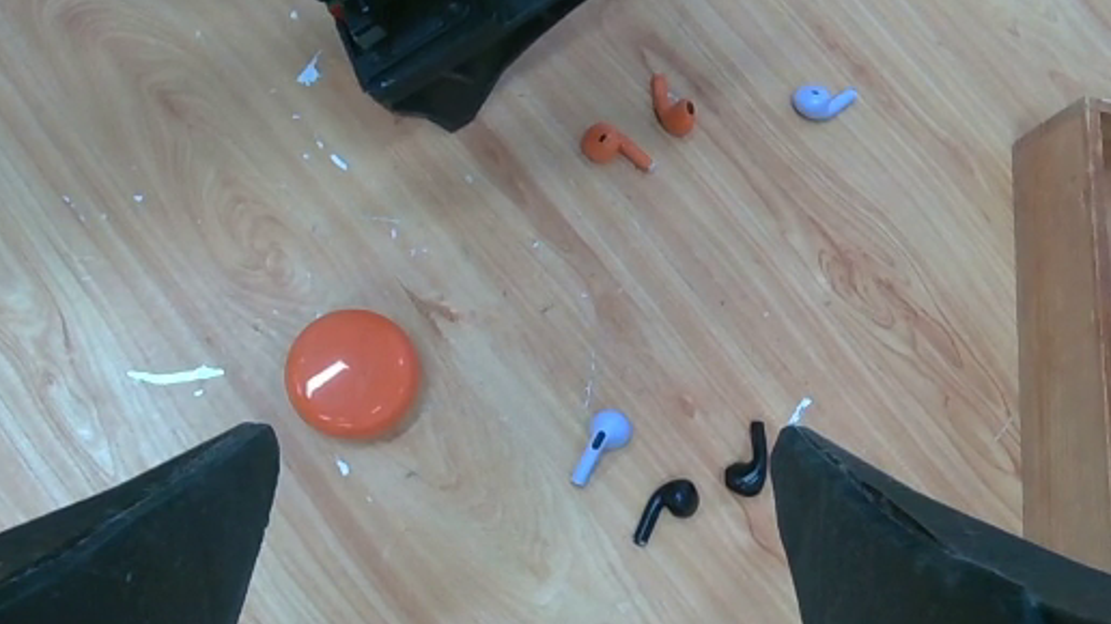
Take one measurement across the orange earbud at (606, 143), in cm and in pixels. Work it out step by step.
True size ≈ 2.9 cm
Edges: (582, 139), (645, 151)
Apparent size = √((645 - 582)² + (151 - 139)²) = 64 px
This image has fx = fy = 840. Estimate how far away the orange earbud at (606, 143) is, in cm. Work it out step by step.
Distance from the camera = focal length × true size / apparent size = 840 × 2.9 / 64 = 38.1 cm
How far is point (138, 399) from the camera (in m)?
0.311
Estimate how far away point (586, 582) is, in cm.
32.7
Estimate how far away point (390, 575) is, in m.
0.314
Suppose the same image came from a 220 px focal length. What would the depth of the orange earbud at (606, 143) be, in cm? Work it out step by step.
Distance from the camera = focal length × true size / apparent size = 220 × 2.9 / 64 = 10.0 cm
